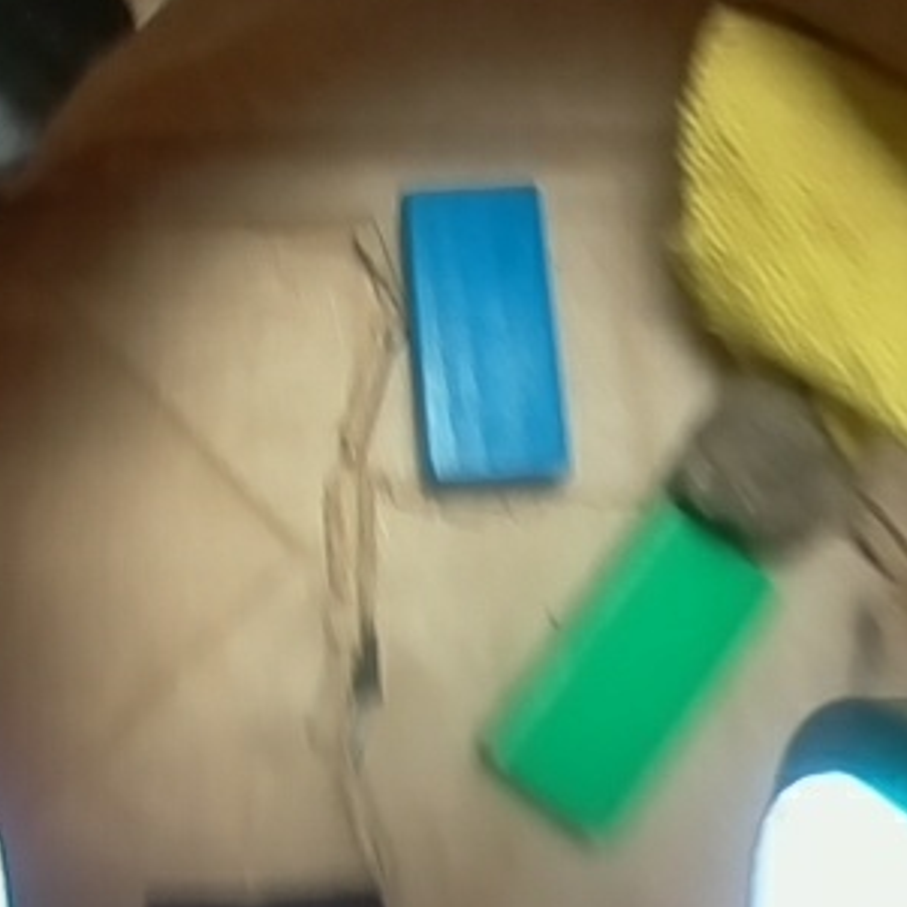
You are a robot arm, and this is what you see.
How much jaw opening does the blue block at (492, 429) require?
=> I'd estimate 30 mm.
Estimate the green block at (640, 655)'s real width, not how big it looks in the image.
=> That'd be about 28 mm.
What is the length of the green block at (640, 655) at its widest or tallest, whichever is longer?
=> Looks like 62 mm.
